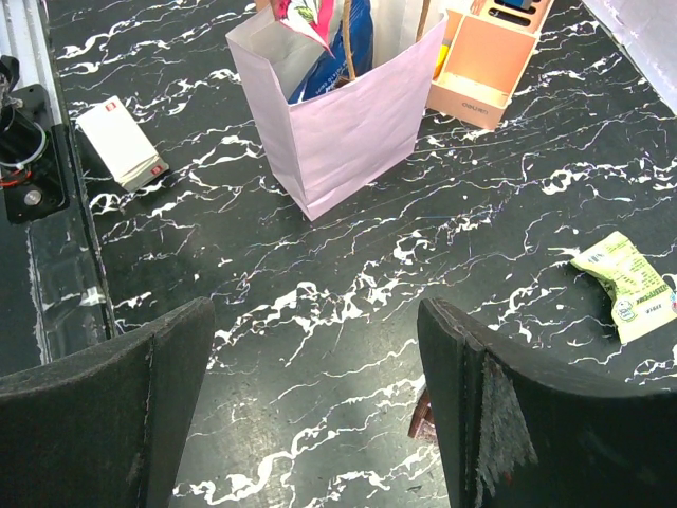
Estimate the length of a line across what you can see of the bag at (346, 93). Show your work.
Real size ≈ 16.9 cm
Edges: (256, 125), (434, 63)
Size in the image = √((434 − 256)² + (125 − 63)²) = 188 px
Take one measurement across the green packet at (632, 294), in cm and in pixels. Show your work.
Real size ≈ 10.0 cm
Edges: (600, 242), (654, 329)
Size in the image = √((654 − 600)² + (329 − 242)²) = 102 px
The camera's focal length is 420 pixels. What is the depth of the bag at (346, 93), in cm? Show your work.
Depth = focal length × real size / size in the image = 420 × 16.9 / 188 = 37.8 cm
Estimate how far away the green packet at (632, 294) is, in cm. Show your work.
Depth = focal length × real size / size in the image = 420 × 10.0 / 102 = 41.2 cm
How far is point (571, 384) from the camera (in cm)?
7.0
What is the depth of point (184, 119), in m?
0.530
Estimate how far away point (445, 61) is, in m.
0.473
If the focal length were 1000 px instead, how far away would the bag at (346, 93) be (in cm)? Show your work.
Depth = focal length × real size / size in the image = 1000 × 16.9 / 188 = 89.9 cm
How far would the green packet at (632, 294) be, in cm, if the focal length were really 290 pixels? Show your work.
Depth = focal length × real size / size in the image = 290 × 10.0 / 102 = 28.4 cm
